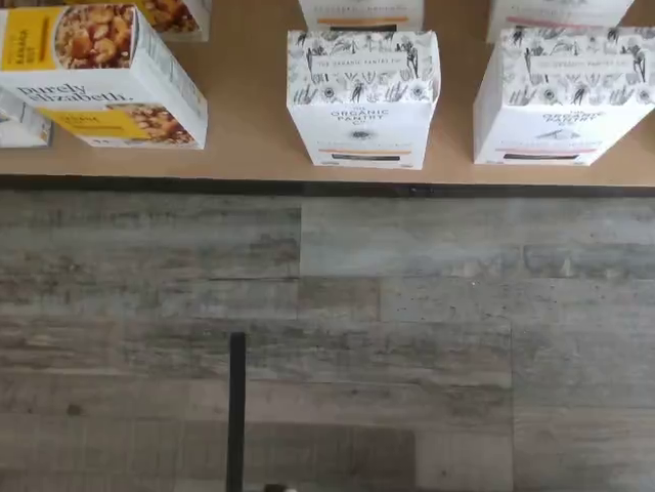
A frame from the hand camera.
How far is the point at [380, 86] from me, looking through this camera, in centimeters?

49.3

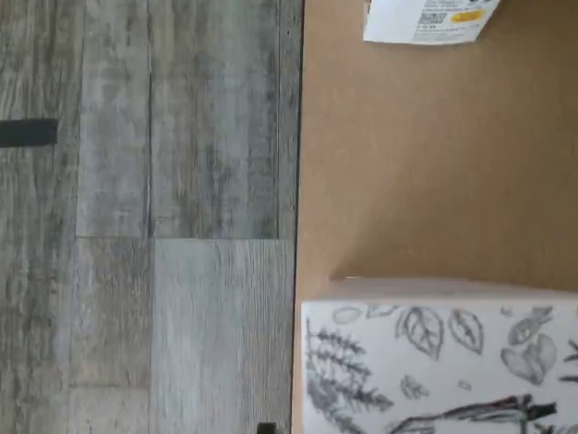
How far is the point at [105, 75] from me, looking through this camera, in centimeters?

38.3

